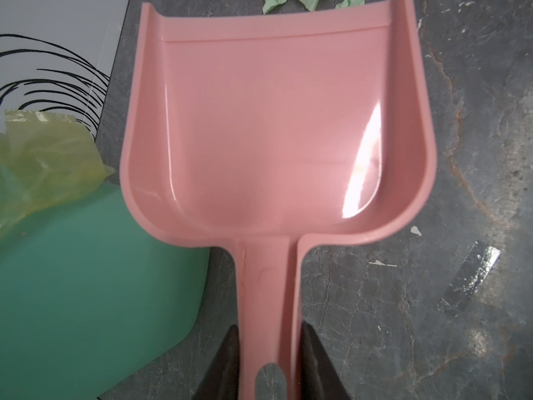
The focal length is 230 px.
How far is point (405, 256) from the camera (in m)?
0.226
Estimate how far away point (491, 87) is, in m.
0.213
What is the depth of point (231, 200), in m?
0.127
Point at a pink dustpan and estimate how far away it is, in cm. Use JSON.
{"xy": [279, 152], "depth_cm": 12.6}
